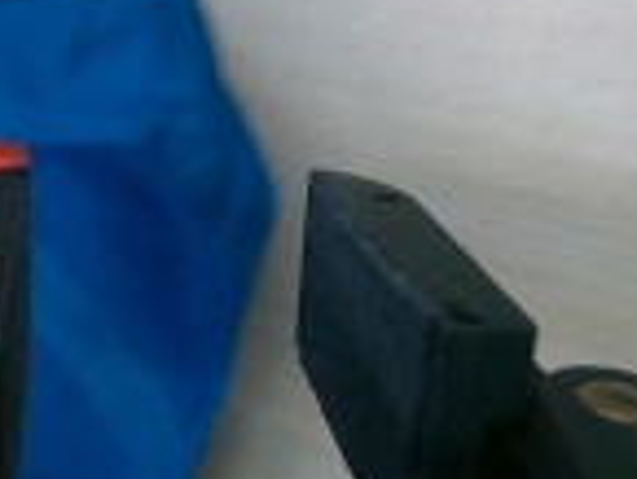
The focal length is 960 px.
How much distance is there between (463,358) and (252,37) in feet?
0.41

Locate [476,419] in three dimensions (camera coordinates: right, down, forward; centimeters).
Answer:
(1.1, 1.3, 7.7)

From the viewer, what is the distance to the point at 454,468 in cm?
7.8

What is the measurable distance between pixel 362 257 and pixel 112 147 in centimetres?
5.1

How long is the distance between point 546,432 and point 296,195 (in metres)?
0.11

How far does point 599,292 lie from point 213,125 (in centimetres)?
7.5

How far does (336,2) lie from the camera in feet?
0.61

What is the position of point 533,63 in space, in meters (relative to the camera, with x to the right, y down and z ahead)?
(0.036, -0.031, 0.178)

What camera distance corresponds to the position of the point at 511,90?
178 mm

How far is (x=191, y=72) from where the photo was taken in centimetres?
12.9

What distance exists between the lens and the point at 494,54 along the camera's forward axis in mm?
180

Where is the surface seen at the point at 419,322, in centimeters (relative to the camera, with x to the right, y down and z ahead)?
(0.7, 0.6, 7.7)

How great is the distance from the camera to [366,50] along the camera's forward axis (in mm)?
184

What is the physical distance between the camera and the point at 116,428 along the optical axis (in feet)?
0.50

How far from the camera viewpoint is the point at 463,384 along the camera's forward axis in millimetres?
76

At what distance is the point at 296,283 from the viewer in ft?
0.59

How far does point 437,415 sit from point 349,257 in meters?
0.02
